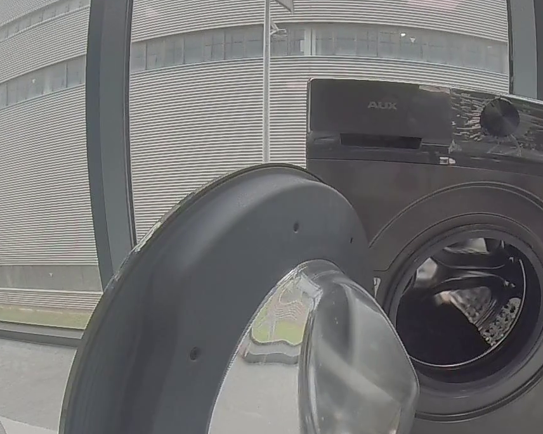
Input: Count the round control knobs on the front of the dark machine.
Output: One knob
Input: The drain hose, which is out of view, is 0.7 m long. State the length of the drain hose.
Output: The drain hose is 0.7 m long.
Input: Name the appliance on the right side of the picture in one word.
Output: Washer
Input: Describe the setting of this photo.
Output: It is an indoor spot beside large windows, with a grey building outside.
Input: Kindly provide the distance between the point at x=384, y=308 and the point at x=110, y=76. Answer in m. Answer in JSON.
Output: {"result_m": 1.179}
